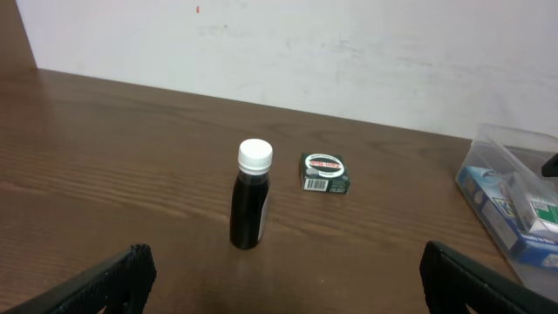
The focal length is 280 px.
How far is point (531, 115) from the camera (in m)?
0.579
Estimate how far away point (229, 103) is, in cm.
59.1
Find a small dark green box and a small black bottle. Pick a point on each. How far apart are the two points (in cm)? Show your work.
Small dark green box: at (324, 175), depth ~ 38.0 cm
Small black bottle: at (250, 191), depth ~ 25.8 cm
Offset in the image plane ~ 8.6 cm
Depth offset = 38.0 - 25.8 = 12.2 cm
Total distance = sqrt(offset in the image plane**2 + depth offset**2) = sqrt(8.6**2 + 12.2**2) = 14.9 cm
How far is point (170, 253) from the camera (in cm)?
27.6
